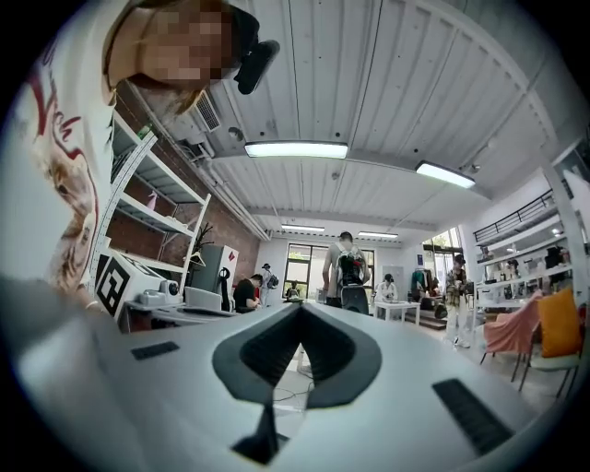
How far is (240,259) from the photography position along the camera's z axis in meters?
3.897

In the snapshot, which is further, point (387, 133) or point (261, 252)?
point (261, 252)

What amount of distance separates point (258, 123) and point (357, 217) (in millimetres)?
3048

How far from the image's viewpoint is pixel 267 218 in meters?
4.191

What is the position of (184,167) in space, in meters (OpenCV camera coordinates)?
(-1.860, -1.088, 1.726)

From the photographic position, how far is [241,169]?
238.0cm

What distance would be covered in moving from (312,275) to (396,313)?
3255 mm

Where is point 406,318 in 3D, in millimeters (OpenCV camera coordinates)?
(3400, 2699, 3431)

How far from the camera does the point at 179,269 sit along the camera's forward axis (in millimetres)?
1216

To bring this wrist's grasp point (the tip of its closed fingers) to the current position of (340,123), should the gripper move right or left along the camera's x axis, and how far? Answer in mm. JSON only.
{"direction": "right", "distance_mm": 501}

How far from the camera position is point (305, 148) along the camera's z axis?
144.1cm

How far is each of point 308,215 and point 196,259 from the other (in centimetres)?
270.3

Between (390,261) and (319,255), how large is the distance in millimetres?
2636

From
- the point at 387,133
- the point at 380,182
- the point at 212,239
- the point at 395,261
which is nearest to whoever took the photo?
the point at 387,133

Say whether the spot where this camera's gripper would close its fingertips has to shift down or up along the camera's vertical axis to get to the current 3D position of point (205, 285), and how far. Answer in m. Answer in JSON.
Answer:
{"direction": "down", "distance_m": 0.796}

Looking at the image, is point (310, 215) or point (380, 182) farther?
point (310, 215)

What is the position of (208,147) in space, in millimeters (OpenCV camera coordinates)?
(-1373, -1318, 1658)

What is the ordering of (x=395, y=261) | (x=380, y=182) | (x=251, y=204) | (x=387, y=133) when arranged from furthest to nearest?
(x=395, y=261) → (x=251, y=204) → (x=380, y=182) → (x=387, y=133)

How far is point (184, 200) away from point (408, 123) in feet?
9.915

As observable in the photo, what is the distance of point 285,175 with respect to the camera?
2464mm

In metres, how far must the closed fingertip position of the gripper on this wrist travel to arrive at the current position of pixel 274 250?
5.042

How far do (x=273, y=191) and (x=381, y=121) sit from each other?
2.362 metres

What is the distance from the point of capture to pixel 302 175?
7.960 feet

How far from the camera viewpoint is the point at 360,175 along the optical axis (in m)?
2.214

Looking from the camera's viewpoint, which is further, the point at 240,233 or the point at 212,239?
the point at 240,233

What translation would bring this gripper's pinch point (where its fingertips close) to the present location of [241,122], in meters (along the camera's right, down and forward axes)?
(-0.708, -1.435, 1.248)

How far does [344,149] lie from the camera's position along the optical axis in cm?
138.8
